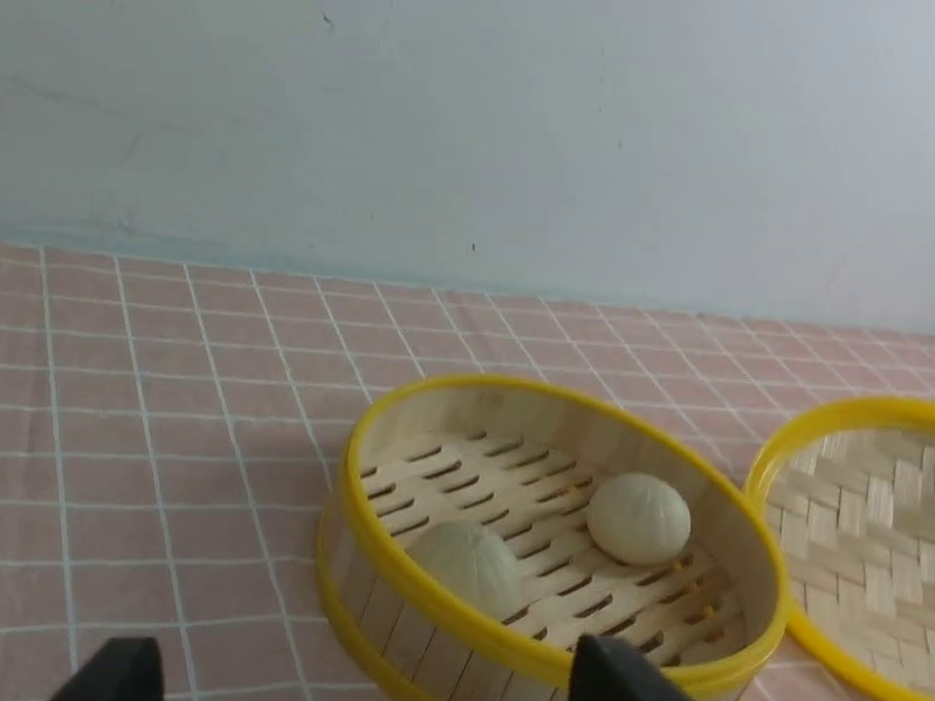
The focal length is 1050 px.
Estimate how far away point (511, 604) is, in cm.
49.6
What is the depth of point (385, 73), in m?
0.725
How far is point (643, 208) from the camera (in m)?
0.870
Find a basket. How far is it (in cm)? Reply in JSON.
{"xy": [492, 448], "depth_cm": 60.5}
